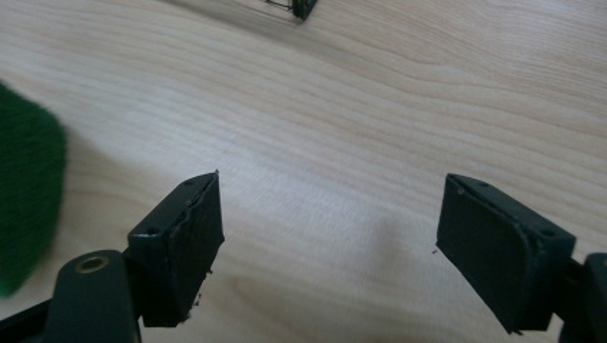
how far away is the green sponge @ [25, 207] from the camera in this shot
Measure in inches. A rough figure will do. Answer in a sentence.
In this image, the depth of the green sponge @ [25, 207] is roughly 5 inches.
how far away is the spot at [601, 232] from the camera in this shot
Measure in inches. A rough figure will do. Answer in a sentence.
In this image, the depth of the spot at [601, 232] is roughly 5 inches.
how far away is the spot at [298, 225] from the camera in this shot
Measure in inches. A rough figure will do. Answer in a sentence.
In this image, the depth of the spot at [298, 225] is roughly 5 inches.
